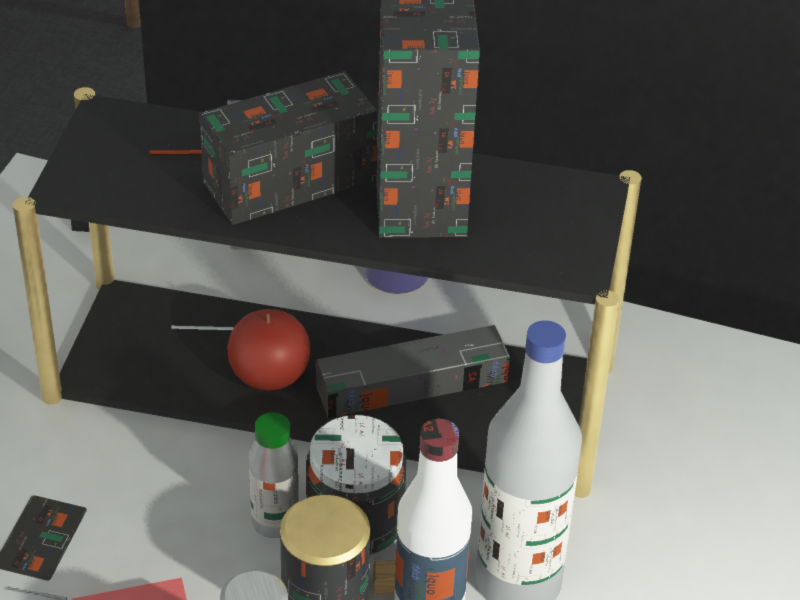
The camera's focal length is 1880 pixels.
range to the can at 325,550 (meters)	1.53
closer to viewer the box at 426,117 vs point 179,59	box at 426,117
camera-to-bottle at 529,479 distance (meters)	1.50
